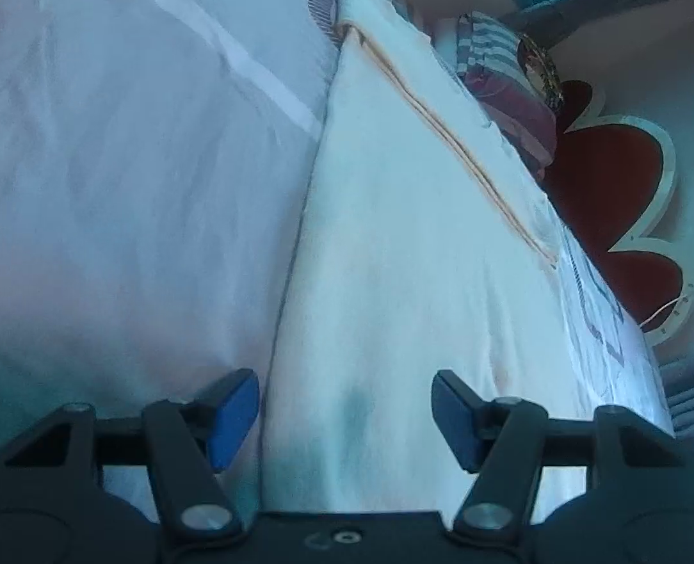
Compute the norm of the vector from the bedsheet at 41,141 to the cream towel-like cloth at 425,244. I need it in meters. ~0.225 metres
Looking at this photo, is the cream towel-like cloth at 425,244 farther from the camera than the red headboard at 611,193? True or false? false
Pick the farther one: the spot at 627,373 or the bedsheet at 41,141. the spot at 627,373
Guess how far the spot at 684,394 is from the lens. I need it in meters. ~1.102 metres
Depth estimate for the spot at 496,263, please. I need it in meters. ~0.392 metres
